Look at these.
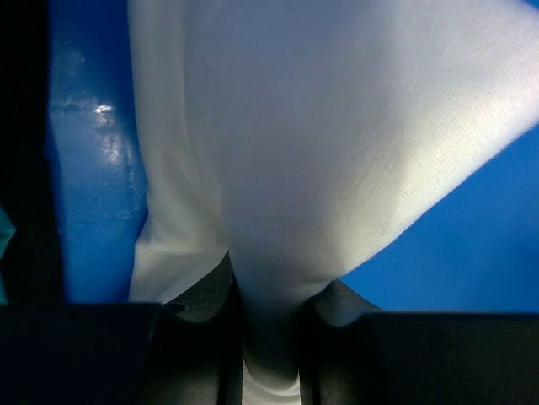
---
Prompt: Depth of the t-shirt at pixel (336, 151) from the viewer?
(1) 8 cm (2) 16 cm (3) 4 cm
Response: 1

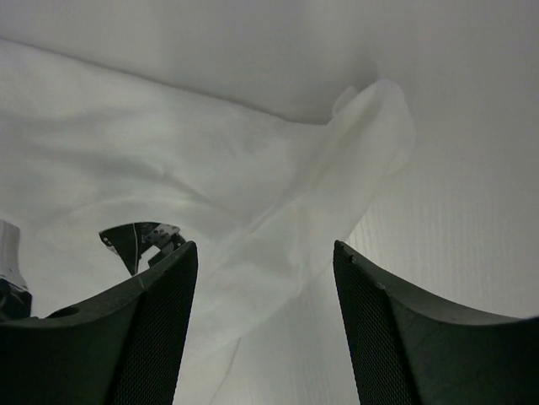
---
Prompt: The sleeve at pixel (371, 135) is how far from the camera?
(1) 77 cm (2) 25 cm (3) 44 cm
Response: 2

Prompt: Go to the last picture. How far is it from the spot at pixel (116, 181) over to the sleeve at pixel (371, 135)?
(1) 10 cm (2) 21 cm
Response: 2

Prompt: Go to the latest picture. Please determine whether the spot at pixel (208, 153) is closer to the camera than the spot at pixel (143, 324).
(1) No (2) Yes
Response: 1

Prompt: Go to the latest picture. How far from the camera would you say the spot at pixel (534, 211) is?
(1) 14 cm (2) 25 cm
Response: 2

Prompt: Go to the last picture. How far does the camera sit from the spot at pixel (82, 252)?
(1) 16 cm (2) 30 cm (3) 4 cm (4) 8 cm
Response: 2

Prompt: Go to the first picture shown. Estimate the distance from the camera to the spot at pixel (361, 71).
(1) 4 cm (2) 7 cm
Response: 2

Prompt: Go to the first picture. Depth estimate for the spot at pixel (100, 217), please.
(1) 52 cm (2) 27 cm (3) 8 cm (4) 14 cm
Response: 4

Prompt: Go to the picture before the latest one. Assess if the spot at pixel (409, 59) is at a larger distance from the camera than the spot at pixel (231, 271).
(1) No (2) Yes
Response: 1

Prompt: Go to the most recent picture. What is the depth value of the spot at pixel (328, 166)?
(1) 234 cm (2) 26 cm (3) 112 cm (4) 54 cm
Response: 2

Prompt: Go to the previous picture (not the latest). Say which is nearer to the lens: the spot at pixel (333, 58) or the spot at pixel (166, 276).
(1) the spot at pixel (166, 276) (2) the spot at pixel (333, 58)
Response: 2

